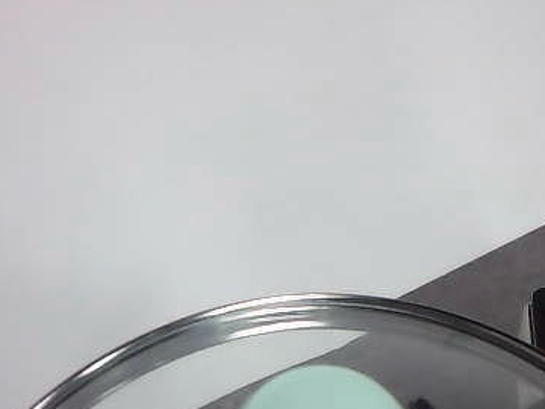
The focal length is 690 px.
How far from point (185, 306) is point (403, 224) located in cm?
30.4

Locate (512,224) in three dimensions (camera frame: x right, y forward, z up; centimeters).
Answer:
(35.1, 98.7, -2.9)

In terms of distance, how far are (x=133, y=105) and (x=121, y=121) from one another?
0.72 inches

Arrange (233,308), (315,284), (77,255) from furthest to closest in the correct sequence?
(315,284)
(77,255)
(233,308)

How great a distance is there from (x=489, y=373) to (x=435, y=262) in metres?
0.781

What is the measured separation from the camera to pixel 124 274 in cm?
67.8

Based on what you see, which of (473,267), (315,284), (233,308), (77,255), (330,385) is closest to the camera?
(330,385)

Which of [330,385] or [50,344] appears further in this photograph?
[50,344]

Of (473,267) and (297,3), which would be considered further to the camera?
(473,267)

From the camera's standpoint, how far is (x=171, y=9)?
0.620 metres

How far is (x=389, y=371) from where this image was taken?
6.71 inches

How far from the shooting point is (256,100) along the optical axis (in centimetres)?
69.2

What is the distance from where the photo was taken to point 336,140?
2.504 ft

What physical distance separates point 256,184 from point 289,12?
17.2 cm

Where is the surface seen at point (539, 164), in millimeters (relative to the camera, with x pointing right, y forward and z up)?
(383, 972, 58)

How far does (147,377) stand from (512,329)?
28.57 inches

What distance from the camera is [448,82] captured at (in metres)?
0.823

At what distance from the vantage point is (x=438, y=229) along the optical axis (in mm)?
904

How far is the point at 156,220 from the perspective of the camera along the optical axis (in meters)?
0.677

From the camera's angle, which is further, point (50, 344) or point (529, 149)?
point (529, 149)

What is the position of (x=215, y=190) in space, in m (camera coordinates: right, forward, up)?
(-0.057, 0.701, 0.014)

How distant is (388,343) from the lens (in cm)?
17.4

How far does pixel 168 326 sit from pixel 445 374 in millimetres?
72
